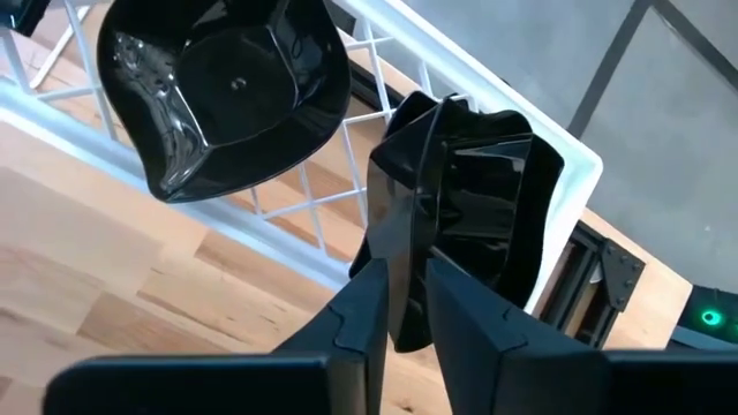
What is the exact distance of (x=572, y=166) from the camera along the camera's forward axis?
222mm

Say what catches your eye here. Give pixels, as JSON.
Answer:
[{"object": "black plate", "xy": [462, 219]}]

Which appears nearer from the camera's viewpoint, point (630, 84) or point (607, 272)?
point (607, 272)

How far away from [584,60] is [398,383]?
4.816 feet

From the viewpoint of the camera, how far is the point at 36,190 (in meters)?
0.268

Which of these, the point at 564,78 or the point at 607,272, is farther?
the point at 564,78

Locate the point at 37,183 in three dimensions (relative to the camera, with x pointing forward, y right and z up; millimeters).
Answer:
(268, -246, 17)

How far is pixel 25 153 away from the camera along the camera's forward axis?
0.871 ft

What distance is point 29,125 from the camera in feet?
0.467

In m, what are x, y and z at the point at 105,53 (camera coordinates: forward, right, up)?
(0.134, -0.098, 0.056)

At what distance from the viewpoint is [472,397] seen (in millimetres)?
69

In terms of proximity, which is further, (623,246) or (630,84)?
(630,84)

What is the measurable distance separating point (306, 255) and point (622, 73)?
1.699 metres

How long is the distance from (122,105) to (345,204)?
0.212 metres

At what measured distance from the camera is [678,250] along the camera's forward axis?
1.563 meters

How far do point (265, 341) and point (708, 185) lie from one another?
2.017 metres

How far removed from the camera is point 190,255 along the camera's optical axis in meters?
0.301

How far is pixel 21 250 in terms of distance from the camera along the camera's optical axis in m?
0.267
